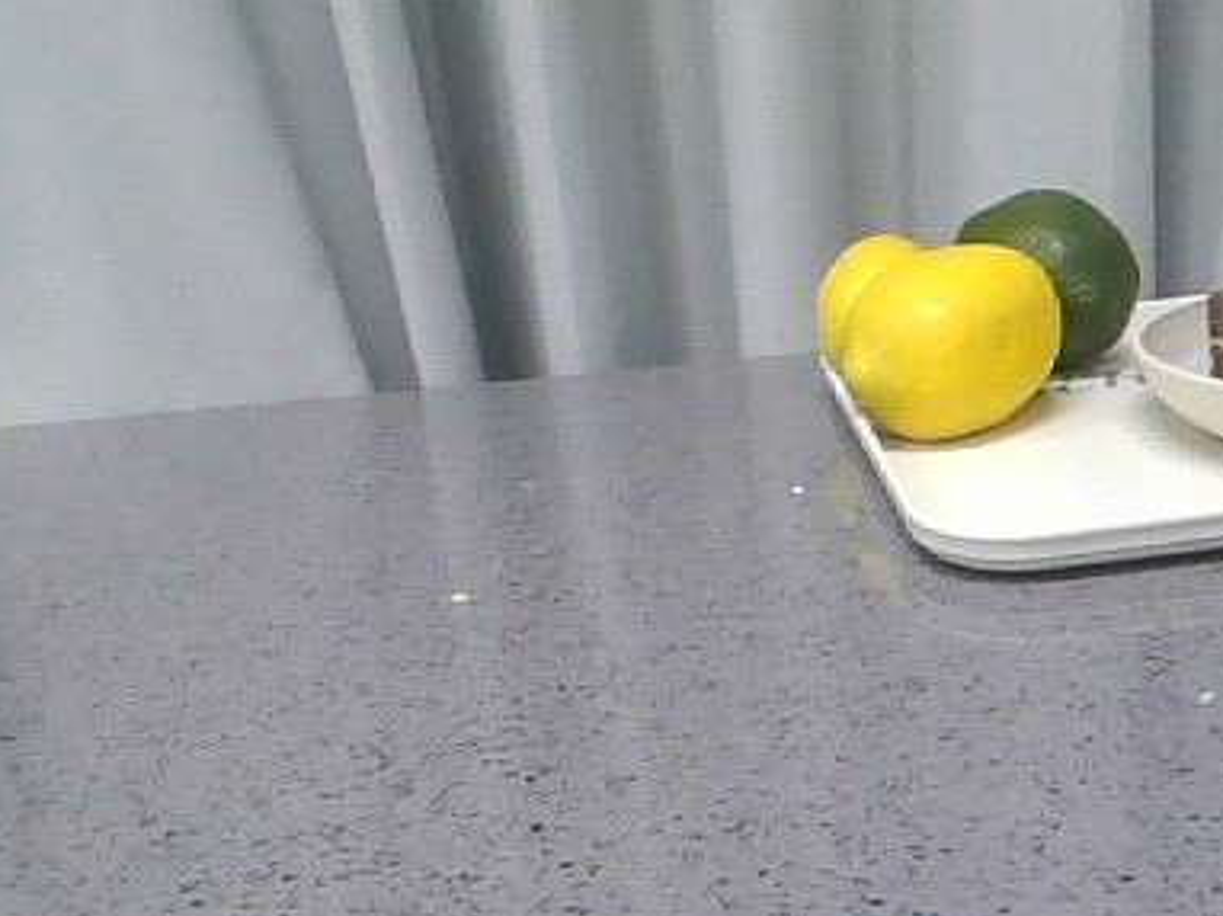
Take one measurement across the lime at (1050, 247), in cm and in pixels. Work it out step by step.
Physical size ≈ 6.6 cm
Edge pixels: (1011, 197), (1117, 334)
Size in pixels = √((1117 - 1011)² + (334 - 197)²) = 173 px
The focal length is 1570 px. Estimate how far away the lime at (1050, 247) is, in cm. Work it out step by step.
Distance = focal length · physical size / size in pixels = 1570 · 6.6 / 173 = 59.9 cm
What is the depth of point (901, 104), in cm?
70.7
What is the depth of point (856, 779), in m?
0.325
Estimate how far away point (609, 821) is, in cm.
31.9
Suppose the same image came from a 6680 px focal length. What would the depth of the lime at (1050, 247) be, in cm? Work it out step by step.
Distance = focal length · physical size / size in pixels = 6680 · 6.6 / 173 = 254.8 cm
